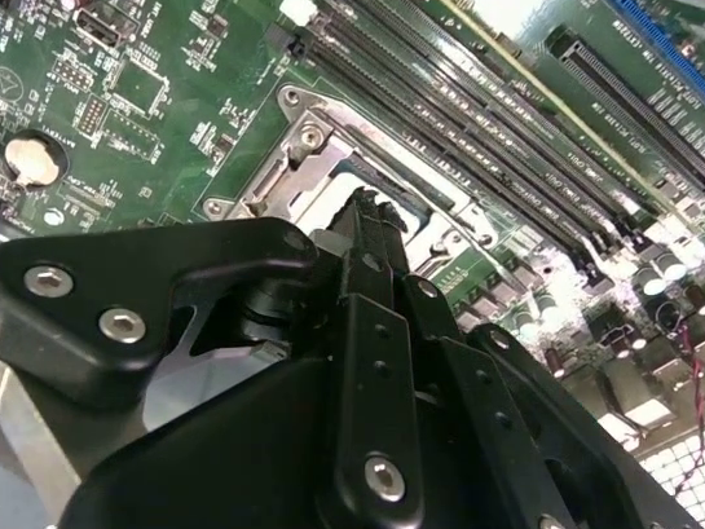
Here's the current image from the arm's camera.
(1) The spot at pixel (311,246) is how far from the camera?
Solution: In this image, the depth of the spot at pixel (311,246) is roughly 0.114 m.
(2) If I drew a straight line from the spot at pixel (401,452) to the spot at pixel (84,211), how long would it be?
Solution: From the spot at pixel (401,452) to the spot at pixel (84,211) it is 0.187 m.
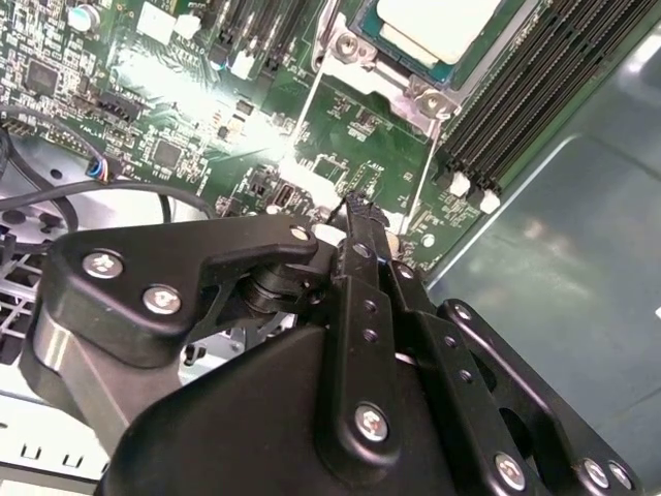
(3) The spot at pixel (389,313) is how far from the camera?
Solution: In this image, the depth of the spot at pixel (389,313) is roughly 0.094 m.
(4) If I drew a straight line from the spot at pixel (492,414) to the spot at pixel (620,131), how long would it be?
Solution: From the spot at pixel (492,414) to the spot at pixel (620,131) it is 0.160 m.
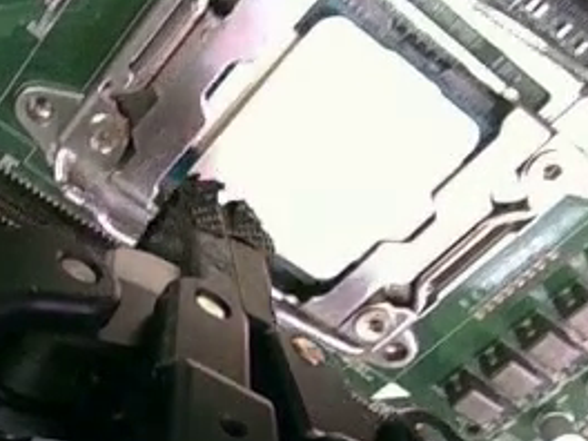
(5) The spot at pixel (219,255) is how far from the camera?
Solution: In this image, the depth of the spot at pixel (219,255) is roughly 0.138 m.
(6) If I drew a straight line from the spot at pixel (92,85) to the spot at pixel (219,255), how long would it be?
Solution: From the spot at pixel (92,85) to the spot at pixel (219,255) it is 0.048 m.
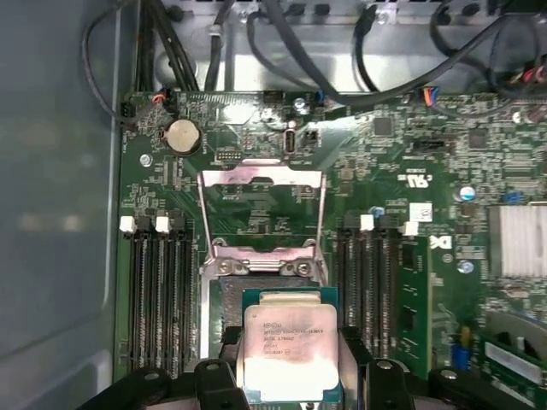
(7) The spot at pixel (284,240) is how far from the camera?
Solution: In this image, the depth of the spot at pixel (284,240) is roughly 0.205 m.
(8) If I drew a straight line from the spot at pixel (184,234) to the spot at pixel (302,211), how long would it be?
Solution: From the spot at pixel (184,234) to the spot at pixel (302,211) it is 0.073 m.
